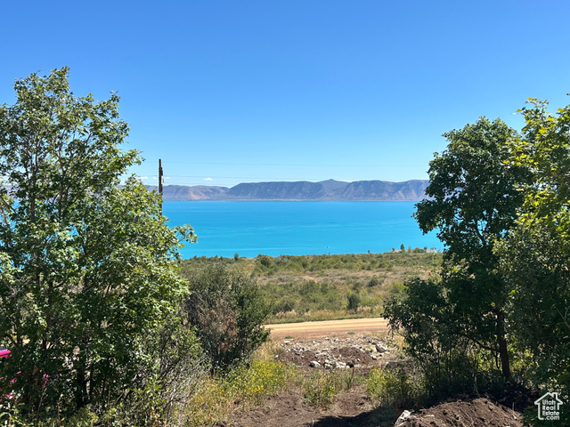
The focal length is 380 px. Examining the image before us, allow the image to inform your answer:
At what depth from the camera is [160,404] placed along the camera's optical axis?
7492mm

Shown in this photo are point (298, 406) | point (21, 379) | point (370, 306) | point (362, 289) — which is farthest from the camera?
point (362, 289)

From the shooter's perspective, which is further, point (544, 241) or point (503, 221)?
point (503, 221)

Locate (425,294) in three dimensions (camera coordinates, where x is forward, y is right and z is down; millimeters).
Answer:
(10070, 3718, 2136)

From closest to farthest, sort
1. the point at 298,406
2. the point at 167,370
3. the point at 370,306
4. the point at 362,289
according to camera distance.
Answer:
1. the point at 167,370
2. the point at 298,406
3. the point at 370,306
4. the point at 362,289

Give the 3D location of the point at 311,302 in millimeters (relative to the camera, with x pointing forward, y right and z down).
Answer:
(29250, 2023, 6822)

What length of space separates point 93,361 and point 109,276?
5.41ft

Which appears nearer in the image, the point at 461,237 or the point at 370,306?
the point at 461,237

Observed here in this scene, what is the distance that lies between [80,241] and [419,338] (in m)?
8.06

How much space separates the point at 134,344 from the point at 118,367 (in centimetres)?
89

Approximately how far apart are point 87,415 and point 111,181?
4.07m

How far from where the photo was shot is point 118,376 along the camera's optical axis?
7320 mm

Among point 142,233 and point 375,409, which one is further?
point 375,409

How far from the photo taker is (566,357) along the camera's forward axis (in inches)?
217

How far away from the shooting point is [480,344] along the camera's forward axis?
31.8ft

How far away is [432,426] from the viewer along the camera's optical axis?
6746mm

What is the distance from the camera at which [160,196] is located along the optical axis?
8.27 meters

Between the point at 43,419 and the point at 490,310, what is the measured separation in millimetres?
9806

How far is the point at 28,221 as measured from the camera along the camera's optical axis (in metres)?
6.25

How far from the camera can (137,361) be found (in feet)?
23.9

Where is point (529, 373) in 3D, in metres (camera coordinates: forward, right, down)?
(5.58, 3.59, 2.35)

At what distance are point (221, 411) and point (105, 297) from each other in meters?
3.90

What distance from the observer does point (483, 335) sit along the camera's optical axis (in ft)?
31.8
